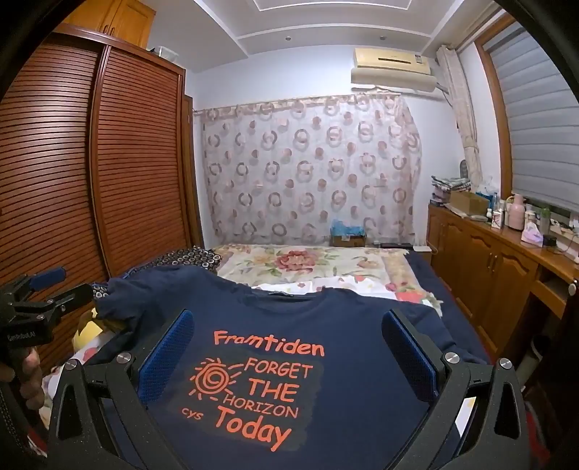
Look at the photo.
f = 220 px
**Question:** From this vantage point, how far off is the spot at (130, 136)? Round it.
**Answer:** 85 cm.

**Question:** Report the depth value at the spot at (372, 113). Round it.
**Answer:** 177 cm, roughly.

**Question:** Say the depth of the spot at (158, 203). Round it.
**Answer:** Looks like 115 cm.

